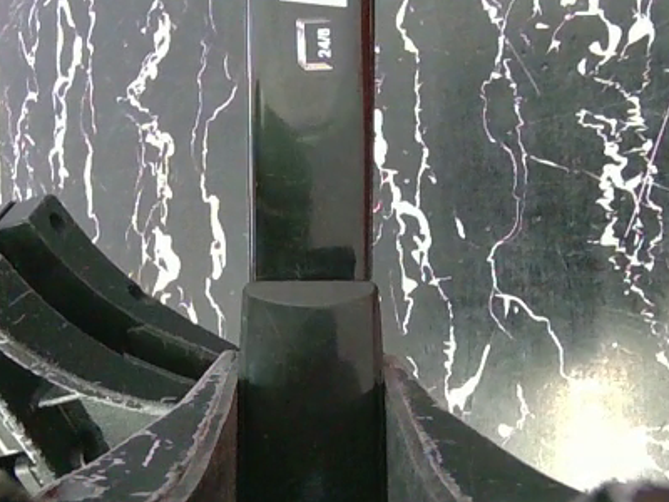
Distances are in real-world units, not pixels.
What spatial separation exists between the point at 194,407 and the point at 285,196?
0.044 m

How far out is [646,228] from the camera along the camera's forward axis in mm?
260

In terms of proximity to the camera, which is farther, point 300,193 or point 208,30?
point 208,30

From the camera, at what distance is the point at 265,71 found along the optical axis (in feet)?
0.435

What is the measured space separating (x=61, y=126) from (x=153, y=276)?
6.63 inches

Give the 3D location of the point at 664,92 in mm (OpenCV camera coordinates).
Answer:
(127, -61, 257)

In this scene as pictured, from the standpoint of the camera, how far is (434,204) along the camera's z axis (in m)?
0.319

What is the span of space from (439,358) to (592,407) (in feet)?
0.243

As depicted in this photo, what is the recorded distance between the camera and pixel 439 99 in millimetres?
318

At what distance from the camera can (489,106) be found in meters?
0.302

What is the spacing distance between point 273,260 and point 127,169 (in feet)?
1.240

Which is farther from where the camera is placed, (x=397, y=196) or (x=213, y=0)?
(x=213, y=0)

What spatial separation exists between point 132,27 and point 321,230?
39.8 centimetres

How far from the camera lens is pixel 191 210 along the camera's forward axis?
430 millimetres

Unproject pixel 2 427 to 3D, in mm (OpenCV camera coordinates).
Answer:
(-84, 45, 161)

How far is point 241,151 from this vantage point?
0.401 meters

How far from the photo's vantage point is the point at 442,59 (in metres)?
0.317

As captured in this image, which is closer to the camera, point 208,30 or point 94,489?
point 94,489

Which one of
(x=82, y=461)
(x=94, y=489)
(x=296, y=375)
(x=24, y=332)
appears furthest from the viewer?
(x=82, y=461)

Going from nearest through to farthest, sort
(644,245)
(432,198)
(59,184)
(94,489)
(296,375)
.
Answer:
(94,489) → (296,375) → (644,245) → (432,198) → (59,184)

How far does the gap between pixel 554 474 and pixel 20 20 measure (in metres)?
0.551

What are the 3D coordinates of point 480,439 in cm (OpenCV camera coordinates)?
(2.1, 2.7, 9.4)

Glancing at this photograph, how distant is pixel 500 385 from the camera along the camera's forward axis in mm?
297
